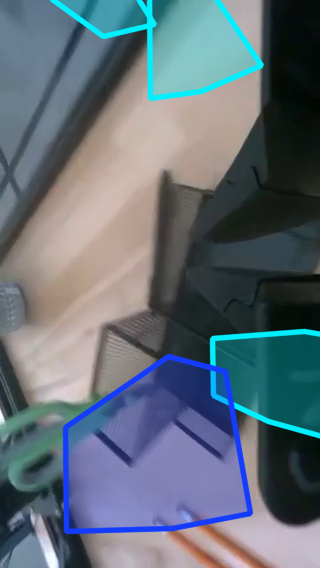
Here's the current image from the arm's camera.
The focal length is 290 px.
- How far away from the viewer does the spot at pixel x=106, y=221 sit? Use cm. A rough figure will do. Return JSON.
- {"answer_cm": 34}
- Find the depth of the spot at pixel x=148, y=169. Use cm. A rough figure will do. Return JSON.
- {"answer_cm": 29}
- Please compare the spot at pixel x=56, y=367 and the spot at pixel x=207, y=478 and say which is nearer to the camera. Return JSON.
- {"answer": "spot at pixel x=207, y=478"}
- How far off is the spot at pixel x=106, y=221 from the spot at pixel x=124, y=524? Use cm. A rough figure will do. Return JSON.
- {"answer_cm": 45}
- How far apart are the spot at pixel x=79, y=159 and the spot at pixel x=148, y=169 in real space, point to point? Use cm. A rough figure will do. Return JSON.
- {"answer_cm": 11}
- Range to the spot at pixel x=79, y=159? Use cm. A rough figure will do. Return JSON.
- {"answer_cm": 35}
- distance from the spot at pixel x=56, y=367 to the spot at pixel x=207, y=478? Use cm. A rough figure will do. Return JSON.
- {"answer_cm": 29}
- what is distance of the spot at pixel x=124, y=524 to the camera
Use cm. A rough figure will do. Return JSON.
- {"answer_cm": 43}
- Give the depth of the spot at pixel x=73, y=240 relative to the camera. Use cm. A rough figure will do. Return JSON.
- {"answer_cm": 39}
